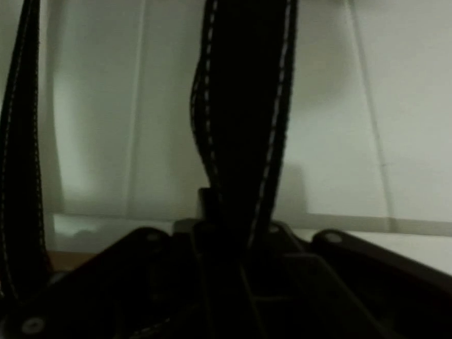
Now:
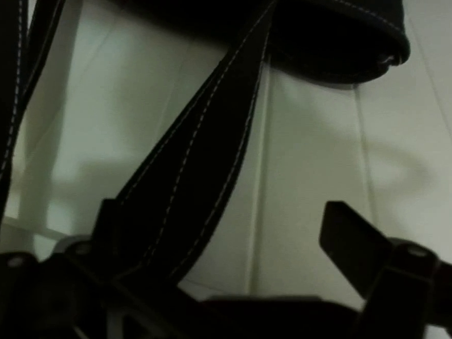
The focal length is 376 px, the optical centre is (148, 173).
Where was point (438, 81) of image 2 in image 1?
out of view
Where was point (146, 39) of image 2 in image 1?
out of view
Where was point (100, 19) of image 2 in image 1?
out of view
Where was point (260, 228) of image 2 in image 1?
hidden
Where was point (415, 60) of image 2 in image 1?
out of view
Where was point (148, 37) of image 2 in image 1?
out of view
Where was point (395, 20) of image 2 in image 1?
out of view
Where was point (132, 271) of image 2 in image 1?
on the gripper
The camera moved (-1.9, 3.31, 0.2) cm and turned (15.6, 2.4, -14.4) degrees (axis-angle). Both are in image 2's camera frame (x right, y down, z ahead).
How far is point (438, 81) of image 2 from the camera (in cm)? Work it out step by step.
In image 1: out of view, so can't triangulate
Depth by eye ~ 39.9 cm
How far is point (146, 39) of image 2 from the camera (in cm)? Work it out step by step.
In image 1: out of view, so can't triangulate
Depth by eye ~ 37.3 cm
